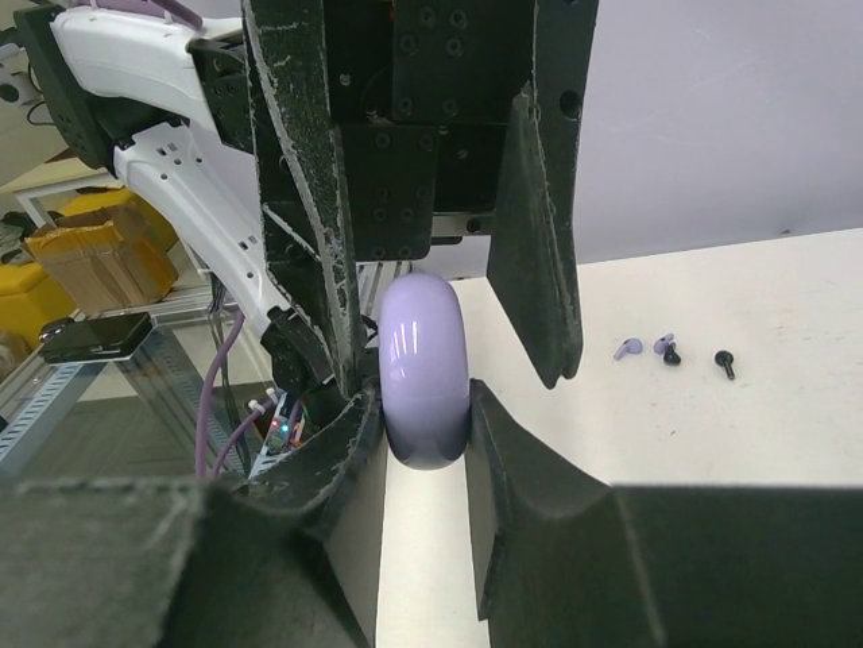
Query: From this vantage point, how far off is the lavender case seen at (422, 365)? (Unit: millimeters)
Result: The picture puts the lavender case seen at (422, 365) at a depth of 113 mm.
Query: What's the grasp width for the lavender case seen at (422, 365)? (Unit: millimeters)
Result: From the image, the width of the lavender case seen at (422, 365) is estimated at 19 mm.
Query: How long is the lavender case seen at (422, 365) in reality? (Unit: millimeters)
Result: The maximum extent of the lavender case seen at (422, 365) is roughly 47 mm.
